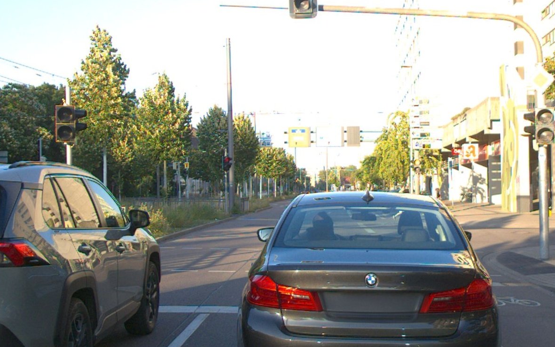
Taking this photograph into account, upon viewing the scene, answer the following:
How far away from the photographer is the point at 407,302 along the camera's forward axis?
182 inches

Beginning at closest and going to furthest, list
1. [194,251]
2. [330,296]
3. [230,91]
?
[330,296]
[194,251]
[230,91]

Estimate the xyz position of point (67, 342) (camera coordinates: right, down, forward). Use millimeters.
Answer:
(-1375, 1059, 5084)

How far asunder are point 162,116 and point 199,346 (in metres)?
27.9

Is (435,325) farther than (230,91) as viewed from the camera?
No

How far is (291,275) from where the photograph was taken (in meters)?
4.57

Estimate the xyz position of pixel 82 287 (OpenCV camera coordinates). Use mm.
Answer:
(-1331, 742, 5275)

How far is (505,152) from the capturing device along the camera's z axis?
4393cm

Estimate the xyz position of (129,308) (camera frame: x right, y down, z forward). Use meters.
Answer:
(-1.33, 1.16, 6.92)

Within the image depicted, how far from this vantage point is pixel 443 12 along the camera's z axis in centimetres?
1640

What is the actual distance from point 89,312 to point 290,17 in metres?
12.0

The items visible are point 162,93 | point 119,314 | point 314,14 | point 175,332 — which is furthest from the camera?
point 162,93

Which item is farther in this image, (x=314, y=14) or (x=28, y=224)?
(x=314, y=14)

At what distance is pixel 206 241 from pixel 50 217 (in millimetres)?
16106

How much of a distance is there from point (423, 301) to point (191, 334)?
3.97 meters

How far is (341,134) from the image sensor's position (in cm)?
7452

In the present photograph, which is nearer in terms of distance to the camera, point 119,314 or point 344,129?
point 119,314

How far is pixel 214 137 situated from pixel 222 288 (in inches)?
1599

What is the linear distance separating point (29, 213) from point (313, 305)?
1893 millimetres

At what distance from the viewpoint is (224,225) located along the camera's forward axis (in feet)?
98.9

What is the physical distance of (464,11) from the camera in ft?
53.3

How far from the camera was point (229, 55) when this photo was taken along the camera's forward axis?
1783 inches

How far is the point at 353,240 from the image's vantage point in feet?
16.3
